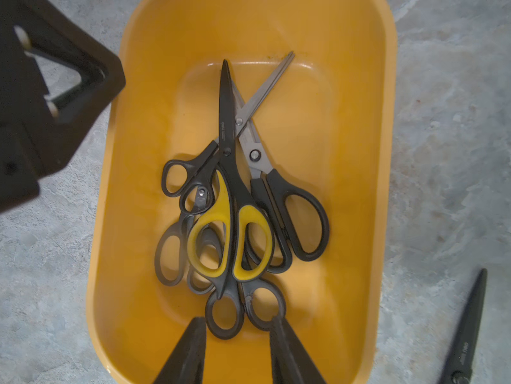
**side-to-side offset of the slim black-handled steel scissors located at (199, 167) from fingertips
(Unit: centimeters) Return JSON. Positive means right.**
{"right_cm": -3.4}

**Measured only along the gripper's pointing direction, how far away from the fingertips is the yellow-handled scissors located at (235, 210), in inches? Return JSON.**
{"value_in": 3.4}

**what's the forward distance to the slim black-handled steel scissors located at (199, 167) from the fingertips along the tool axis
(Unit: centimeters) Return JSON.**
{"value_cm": 11.2}

